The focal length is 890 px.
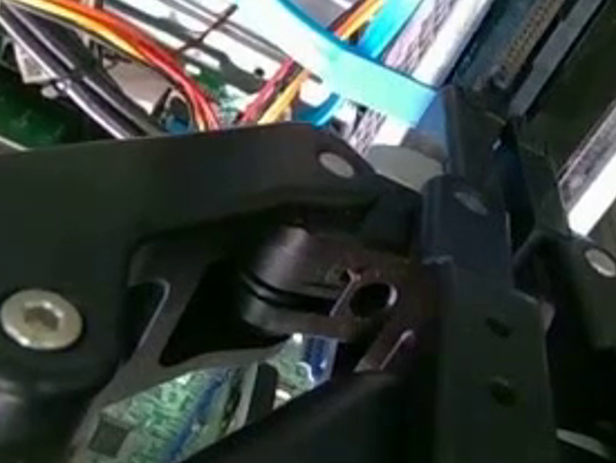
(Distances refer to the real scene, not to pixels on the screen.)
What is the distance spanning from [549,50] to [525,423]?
0.09 meters

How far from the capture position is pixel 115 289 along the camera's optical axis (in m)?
0.08

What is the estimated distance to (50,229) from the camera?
3.28 inches

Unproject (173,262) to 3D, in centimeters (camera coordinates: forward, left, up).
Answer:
(9.7, 1.4, -0.3)

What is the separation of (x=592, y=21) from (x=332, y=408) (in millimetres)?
92

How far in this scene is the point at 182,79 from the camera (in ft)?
0.80

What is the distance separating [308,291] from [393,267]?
1.1 centimetres

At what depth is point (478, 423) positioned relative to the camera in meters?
0.08

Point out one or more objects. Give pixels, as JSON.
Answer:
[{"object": "blue flat cable", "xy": [290, 27]}]

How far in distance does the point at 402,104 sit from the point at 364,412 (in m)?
0.08

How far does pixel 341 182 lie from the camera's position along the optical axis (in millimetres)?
112

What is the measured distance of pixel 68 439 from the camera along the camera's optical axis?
7.4cm

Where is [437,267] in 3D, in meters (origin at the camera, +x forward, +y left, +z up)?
(0.098, -0.015, -0.004)

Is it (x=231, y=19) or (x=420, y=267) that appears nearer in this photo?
(x=420, y=267)

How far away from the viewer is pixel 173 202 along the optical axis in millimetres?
95

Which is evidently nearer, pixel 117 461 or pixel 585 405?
pixel 585 405

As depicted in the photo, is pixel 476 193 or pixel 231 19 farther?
pixel 231 19

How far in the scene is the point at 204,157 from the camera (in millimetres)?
103
